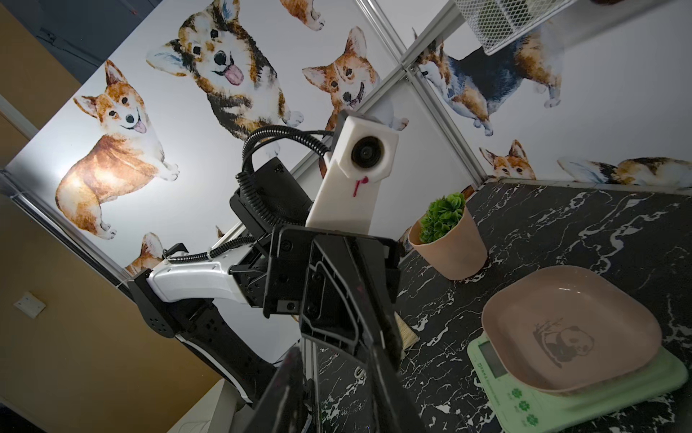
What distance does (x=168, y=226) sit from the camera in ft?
2.43

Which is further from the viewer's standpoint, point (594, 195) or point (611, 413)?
point (594, 195)

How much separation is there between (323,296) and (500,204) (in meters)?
0.65

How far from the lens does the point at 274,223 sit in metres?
0.22

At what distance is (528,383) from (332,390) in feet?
1.04

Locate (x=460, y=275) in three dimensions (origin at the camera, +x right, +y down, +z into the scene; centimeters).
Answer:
(26.8, 11.1, 51.9)

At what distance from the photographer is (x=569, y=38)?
0.38 m

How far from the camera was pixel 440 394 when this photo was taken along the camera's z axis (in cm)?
39.1

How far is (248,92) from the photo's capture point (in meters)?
0.70

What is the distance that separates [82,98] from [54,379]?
100.5 centimetres

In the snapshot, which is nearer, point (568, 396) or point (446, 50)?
point (568, 396)

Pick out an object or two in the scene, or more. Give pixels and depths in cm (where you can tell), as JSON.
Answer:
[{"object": "white fitting", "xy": [30, 304]}, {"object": "tan wall", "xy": [75, 337], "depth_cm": 92.3}]

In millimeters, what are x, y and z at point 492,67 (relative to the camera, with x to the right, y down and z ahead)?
(338, -306, 520)

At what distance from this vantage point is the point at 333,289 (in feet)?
0.47

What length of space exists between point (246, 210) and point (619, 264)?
1.680ft

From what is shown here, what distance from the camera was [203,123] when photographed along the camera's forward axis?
0.70 meters

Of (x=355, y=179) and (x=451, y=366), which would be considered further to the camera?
(x=451, y=366)

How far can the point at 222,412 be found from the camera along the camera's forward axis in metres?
0.75
